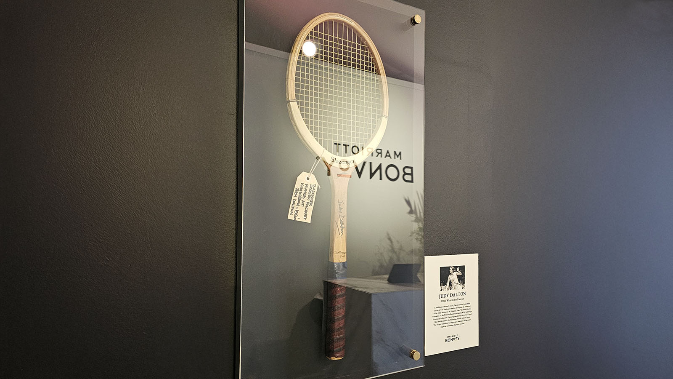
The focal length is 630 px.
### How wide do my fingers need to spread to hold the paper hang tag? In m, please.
0.05 metres

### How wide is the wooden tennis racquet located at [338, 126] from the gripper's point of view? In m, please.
0.18 metres

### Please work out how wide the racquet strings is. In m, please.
0.18 metres

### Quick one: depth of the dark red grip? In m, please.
1.24 metres

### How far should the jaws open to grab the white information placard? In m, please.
0.12 metres

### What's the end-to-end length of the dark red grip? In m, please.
0.15 metres

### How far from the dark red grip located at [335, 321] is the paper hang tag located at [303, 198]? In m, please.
0.25 metres

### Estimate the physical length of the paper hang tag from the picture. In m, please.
0.09 metres

